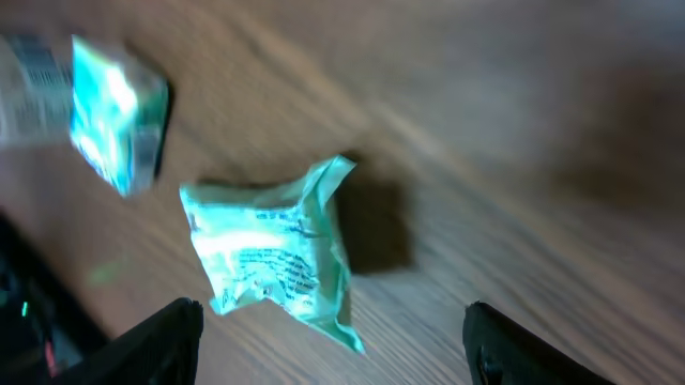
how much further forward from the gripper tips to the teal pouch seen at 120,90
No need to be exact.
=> It's 11 cm.
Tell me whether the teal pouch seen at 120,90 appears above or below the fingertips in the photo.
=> The teal pouch seen at 120,90 appears above the fingertips in the photo.
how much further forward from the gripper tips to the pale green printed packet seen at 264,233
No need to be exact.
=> It's 5 cm.
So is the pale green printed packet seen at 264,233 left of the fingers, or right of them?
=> The pale green printed packet seen at 264,233? left.
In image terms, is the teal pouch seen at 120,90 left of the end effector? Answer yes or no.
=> yes
